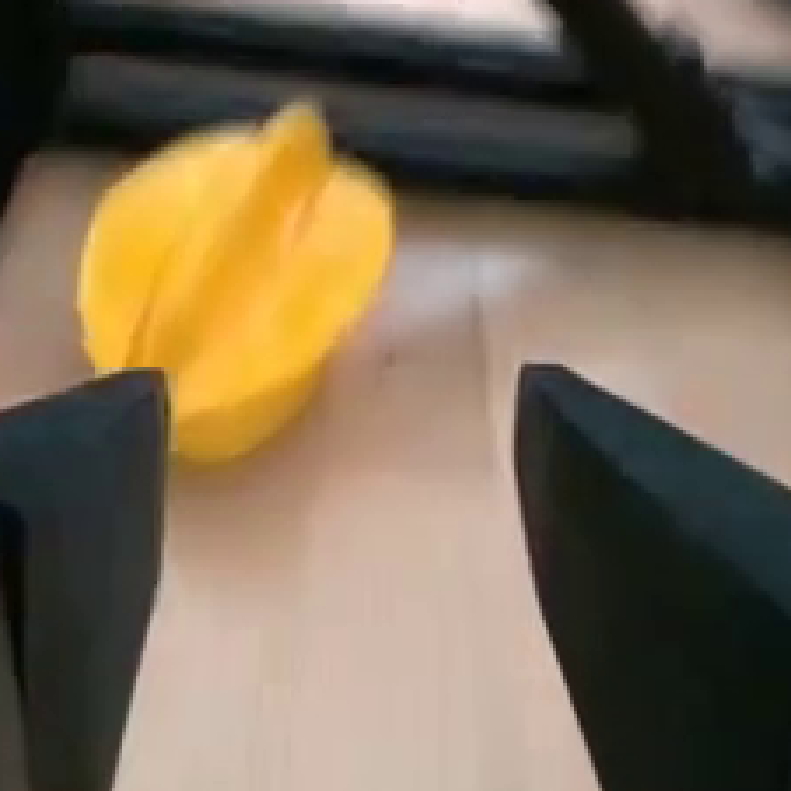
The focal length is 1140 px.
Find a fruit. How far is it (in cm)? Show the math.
Pixel: (229, 278)
Opposite edges: (137, 165), (325, 368)
Span in pixels = sqrt((325 - 137)**2 + (368 - 165)**2) = 277 px
Real span ~ 7.1 cm
Depth = focal length * real span / span in pixels = 1140 * 7.1 / 277 = 29.2 cm
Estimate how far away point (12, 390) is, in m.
0.301
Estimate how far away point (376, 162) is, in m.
0.362
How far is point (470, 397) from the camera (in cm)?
30.6
